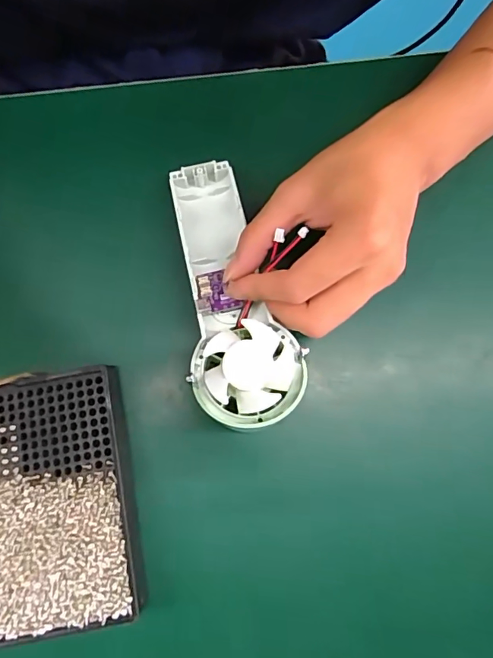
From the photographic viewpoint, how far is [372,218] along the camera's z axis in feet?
0.731

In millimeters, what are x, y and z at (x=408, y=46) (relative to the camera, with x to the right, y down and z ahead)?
(191, -334, 522)

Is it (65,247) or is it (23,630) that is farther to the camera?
(65,247)

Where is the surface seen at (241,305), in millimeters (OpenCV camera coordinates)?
(-3, -15, 272)

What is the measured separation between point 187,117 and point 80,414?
0.225 meters

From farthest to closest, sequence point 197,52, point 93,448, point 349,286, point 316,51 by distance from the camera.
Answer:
point 316,51 > point 197,52 > point 93,448 > point 349,286

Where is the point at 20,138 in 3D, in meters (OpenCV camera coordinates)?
(-0.169, -0.142, 0.323)

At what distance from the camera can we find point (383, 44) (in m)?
0.530

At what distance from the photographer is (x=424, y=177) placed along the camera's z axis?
0.888 feet

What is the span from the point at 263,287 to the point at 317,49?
0.316 m

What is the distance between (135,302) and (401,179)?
209mm

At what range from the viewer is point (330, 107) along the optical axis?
32.9 cm

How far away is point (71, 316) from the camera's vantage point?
346 millimetres

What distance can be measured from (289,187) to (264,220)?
0.023 meters

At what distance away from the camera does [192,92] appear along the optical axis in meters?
0.328

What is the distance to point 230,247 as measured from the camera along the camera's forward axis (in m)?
0.294

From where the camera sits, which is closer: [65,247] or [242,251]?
[242,251]

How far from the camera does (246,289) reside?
261mm

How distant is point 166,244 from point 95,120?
107 millimetres

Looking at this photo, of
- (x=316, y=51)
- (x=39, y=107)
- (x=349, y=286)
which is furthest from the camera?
(x=316, y=51)

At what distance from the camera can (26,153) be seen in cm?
32.7

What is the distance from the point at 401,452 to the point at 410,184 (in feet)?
1.061

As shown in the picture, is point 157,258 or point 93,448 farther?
point 157,258
